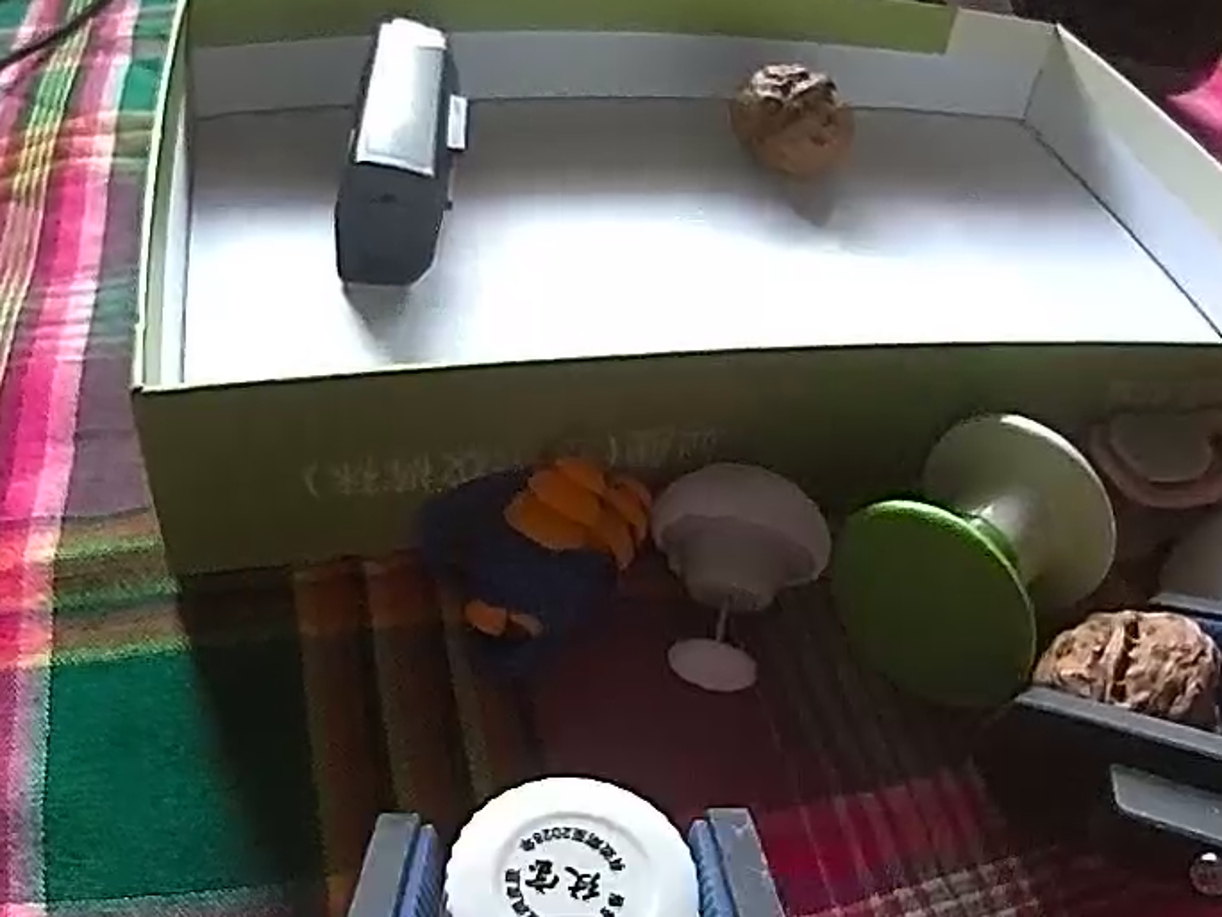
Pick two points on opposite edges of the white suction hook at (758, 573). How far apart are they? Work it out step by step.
Actual size: about 2.0 cm
Edge pixels: (681, 583), (826, 566)
Apparent size = sqrt((826 - 681)^2 + (583 - 566)^2) = 146 px
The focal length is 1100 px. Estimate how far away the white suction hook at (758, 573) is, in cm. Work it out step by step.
Distance from the camera = focal length * actual size / apparent size = 1100 * 2.0 / 146 = 15.1 cm
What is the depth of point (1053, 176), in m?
0.272
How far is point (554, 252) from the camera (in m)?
0.215
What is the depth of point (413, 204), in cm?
18.9
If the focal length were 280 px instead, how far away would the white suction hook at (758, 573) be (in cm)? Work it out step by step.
Distance from the camera = focal length * actual size / apparent size = 280 * 2.0 / 146 = 3.8 cm
